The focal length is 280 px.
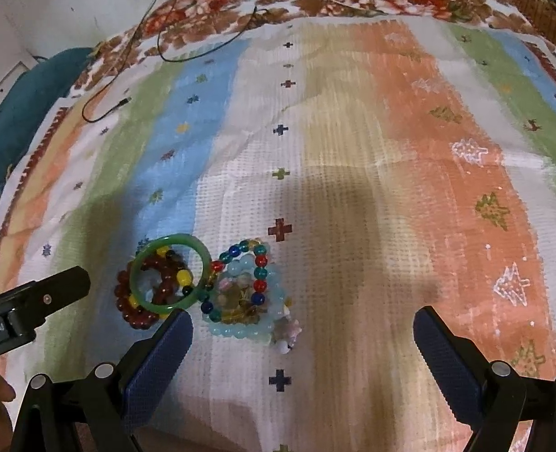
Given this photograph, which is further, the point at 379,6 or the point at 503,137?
the point at 379,6

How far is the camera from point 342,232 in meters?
0.210

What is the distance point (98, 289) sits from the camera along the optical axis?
0.800 ft

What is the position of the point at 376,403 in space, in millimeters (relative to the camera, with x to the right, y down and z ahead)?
(60, 114, 145)

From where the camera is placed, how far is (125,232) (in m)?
0.271

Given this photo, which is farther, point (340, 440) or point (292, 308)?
point (292, 308)

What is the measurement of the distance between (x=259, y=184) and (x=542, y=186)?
11.40 inches

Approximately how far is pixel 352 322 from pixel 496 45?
57.4 centimetres

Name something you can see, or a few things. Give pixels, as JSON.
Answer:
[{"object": "bangle", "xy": [138, 279]}]

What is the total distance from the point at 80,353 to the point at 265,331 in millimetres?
202

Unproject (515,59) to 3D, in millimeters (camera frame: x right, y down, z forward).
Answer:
(420, -318, 299)

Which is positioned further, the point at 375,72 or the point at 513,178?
the point at 375,72

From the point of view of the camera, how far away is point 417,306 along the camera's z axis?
172mm

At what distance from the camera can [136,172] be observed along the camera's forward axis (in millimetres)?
315

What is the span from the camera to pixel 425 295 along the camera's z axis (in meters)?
0.174

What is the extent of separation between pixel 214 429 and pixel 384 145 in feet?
0.922

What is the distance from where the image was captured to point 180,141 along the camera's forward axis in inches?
12.65

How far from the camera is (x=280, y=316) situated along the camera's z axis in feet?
0.614
